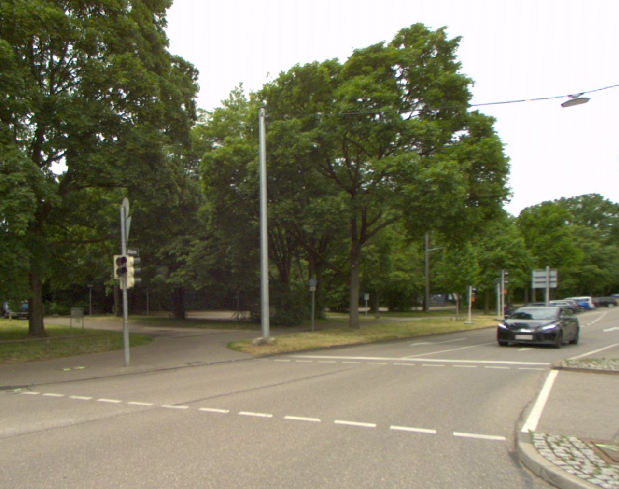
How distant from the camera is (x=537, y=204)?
66921mm

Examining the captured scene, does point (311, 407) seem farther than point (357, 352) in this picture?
No

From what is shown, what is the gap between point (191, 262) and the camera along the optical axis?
2569cm

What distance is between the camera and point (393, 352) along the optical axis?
18.8 meters

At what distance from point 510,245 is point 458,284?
15440mm

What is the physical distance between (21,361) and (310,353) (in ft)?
32.8

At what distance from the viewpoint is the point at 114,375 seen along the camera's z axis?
1024cm

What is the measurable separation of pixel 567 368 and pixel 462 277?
76.0 feet

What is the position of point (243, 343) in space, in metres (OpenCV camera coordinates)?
(-3.07, 4.51, 19.84)

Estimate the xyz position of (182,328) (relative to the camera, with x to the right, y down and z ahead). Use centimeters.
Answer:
(-793, 511, 2624)

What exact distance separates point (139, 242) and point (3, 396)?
1207 cm

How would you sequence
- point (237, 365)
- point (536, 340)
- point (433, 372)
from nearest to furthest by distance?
1. point (433, 372)
2. point (237, 365)
3. point (536, 340)

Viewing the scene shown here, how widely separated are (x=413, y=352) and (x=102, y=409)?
14426mm

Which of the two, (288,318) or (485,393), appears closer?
(485,393)

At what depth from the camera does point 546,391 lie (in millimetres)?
10304

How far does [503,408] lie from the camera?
27.7 feet

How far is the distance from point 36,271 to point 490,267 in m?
42.3

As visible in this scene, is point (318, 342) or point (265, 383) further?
point (318, 342)

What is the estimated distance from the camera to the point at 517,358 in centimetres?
1672

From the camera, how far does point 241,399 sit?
28.7 ft

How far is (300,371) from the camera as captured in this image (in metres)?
12.9

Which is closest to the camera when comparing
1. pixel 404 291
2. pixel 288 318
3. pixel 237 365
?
pixel 237 365

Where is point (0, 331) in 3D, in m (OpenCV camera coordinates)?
(-17.09, 4.52, 20.67)
